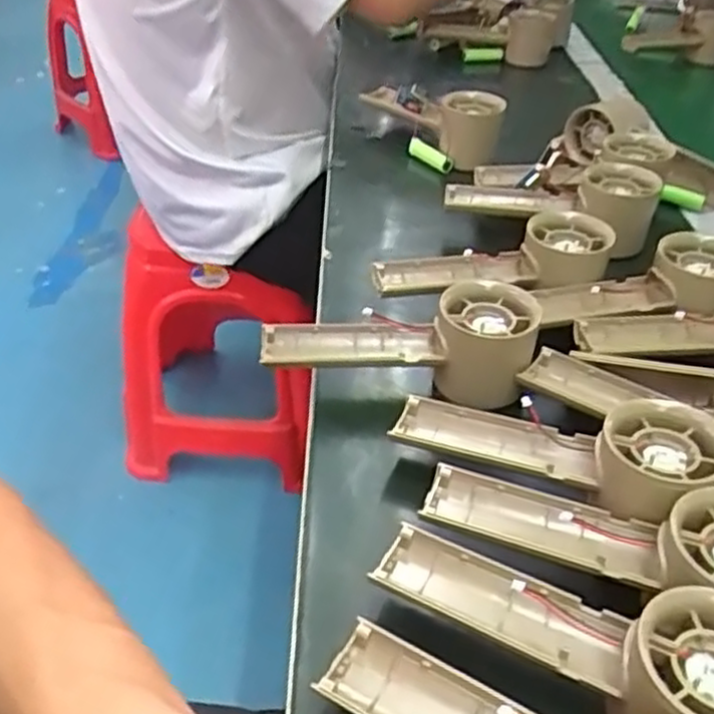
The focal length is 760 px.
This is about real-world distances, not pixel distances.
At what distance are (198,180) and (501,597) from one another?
0.82 metres

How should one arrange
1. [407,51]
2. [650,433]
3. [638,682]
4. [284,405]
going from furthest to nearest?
[284,405]
[407,51]
[650,433]
[638,682]

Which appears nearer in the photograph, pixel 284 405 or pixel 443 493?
pixel 443 493

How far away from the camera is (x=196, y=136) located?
97.1 centimetres

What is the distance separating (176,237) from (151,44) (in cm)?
27.8

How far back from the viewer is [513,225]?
637 mm

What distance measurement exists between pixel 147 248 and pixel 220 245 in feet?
0.64

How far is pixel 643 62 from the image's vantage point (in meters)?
1.04

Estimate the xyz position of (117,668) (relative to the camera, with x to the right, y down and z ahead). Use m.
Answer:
(-0.080, 0.104, 0.254)

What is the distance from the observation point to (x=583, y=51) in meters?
0.99

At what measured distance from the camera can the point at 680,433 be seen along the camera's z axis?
1.175 ft

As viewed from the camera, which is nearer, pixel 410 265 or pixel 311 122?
pixel 410 265

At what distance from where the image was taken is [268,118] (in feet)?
3.52

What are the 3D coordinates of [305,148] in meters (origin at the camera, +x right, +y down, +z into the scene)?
(-0.069, -0.276, 1.005)

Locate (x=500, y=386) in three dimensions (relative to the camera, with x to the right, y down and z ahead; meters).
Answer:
(0.083, 0.017, 0.434)

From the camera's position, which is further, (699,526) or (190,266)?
(190,266)

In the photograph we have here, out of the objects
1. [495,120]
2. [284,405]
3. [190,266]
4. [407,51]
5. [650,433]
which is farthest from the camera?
[284,405]

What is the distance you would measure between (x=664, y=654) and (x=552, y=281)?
0.903 feet

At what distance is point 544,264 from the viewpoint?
1.634 feet

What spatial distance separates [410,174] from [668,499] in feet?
1.62

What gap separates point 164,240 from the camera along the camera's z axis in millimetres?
1144

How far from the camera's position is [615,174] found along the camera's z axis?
0.59m

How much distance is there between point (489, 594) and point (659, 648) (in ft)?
0.23
